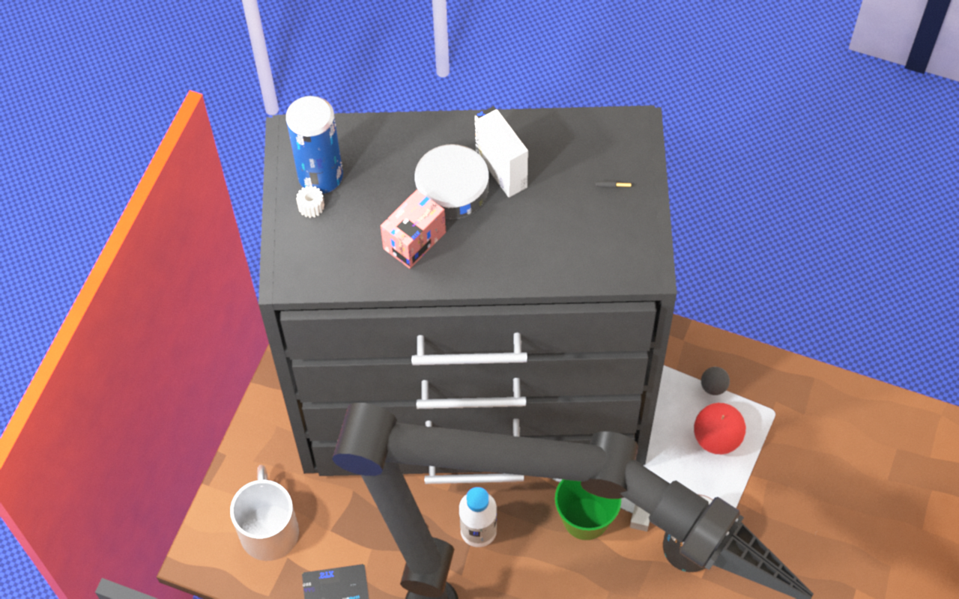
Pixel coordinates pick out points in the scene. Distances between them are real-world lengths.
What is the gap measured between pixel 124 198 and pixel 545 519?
1631mm

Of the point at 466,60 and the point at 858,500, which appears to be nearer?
the point at 858,500

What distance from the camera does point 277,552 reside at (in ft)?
7.885

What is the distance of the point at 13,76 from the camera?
12.784ft

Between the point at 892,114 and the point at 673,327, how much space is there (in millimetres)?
1448

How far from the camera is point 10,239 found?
3707 millimetres

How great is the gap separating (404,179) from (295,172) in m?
0.129

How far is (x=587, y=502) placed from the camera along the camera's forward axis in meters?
2.454

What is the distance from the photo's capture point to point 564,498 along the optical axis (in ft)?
7.949

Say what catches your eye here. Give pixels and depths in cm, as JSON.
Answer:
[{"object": "box", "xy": [413, 228], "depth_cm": 200.6}, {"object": "mug", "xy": [264, 519], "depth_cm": 244.9}]

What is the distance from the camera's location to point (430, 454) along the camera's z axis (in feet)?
6.296

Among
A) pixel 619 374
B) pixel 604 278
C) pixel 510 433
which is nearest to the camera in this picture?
pixel 604 278

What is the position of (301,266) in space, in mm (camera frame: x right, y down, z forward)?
(-204, -38, 2048)

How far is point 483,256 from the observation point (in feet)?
6.728

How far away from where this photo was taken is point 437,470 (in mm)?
2451

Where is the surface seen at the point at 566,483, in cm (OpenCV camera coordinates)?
(11.7, 24.8, 240.3)

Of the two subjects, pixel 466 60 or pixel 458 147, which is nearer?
pixel 458 147

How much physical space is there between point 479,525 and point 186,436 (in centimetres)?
81.4
